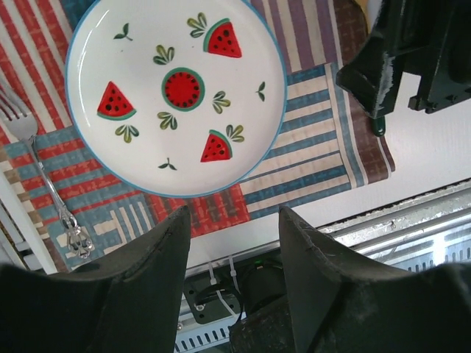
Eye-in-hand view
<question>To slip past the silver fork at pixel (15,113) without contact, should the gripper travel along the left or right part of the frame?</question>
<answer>right</answer>
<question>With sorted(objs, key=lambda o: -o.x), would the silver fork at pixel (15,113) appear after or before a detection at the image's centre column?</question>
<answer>after</answer>
